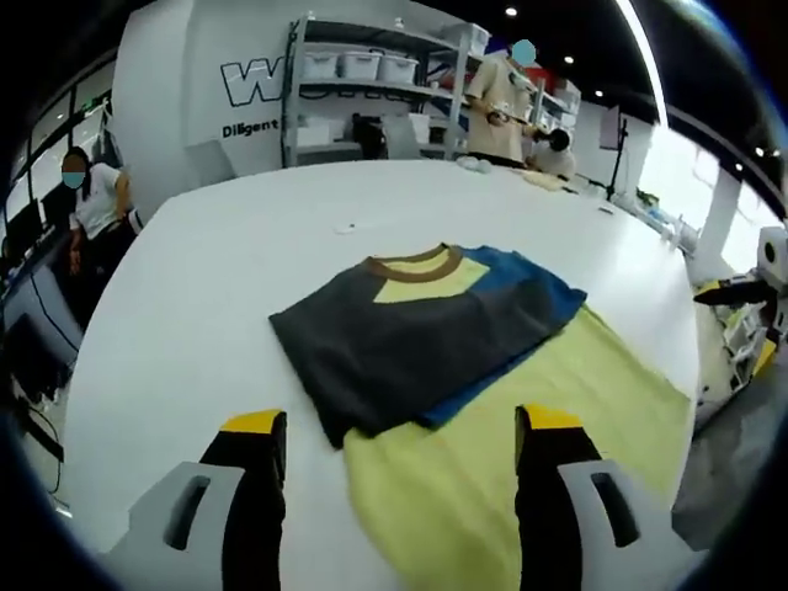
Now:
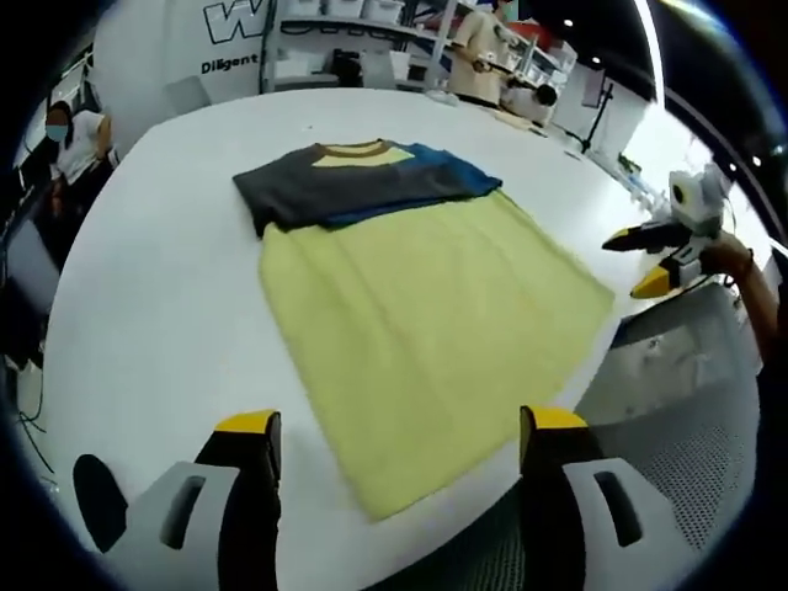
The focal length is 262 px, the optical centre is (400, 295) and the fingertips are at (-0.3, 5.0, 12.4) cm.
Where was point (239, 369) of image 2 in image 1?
out of view
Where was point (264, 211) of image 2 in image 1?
[337, 412]
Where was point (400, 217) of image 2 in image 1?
[503, 387]
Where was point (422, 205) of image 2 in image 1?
[523, 358]
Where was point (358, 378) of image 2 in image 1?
out of view
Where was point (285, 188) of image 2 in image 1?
[351, 356]
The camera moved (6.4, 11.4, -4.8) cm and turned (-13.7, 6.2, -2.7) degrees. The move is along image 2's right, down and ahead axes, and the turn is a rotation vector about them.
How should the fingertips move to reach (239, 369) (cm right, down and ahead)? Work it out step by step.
Match in image 1: out of view, so can't triangulate
Depth by eye ≈ 14.2 cm
Right of the camera ≈ -10.5 cm
Down from the camera ≈ 4.8 cm
From the fingertips = (right, down, depth) - fingertips = (-10.5, 4.8, 14.2) - (-0.3, 5.0, 12.4) = (-10.2, -0.2, 1.8) cm
Between the fingers? no
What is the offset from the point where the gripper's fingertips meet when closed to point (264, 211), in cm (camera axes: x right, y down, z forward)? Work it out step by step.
Match in image 1: (337, 412)
Lens distortion: too large to triangulate
Depth by eye ≈ 22.2 cm
Right of the camera ≈ -13.3 cm
Down from the camera ≈ -8.3 cm
From the fingertips = (right, down, depth) - fingertips = (-13.3, -8.3, 22.2) - (-0.3, 5.0, 12.4) = (-13.0, -13.3, 9.8) cm
Between the fingers? no
